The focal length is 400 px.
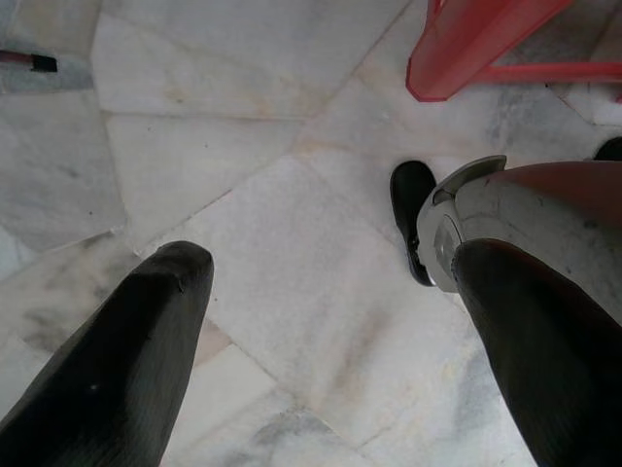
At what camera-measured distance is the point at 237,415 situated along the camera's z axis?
70.2cm

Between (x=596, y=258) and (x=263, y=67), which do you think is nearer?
(x=596, y=258)

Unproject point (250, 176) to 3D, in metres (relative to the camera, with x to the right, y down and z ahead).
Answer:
(-0.103, -0.088, 0.632)

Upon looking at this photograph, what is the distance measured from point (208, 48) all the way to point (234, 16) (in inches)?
2.44

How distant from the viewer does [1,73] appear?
0.643 meters

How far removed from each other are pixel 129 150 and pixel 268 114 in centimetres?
23.8

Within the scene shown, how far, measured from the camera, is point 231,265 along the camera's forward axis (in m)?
0.659

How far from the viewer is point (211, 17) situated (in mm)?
597

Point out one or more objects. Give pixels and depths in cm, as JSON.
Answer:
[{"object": "marble floor", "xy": [244, 146], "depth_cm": 62.5}]

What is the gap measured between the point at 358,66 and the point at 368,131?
0.097 m

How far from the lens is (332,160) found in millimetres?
615

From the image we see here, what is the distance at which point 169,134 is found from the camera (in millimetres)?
632

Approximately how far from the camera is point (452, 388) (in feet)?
2.154

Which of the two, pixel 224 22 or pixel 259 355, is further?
pixel 259 355

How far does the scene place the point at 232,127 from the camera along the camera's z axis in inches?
24.47

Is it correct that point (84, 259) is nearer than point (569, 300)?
No

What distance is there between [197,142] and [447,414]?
2.023 feet

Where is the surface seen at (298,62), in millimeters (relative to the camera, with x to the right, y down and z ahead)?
(-24, -255, 595)
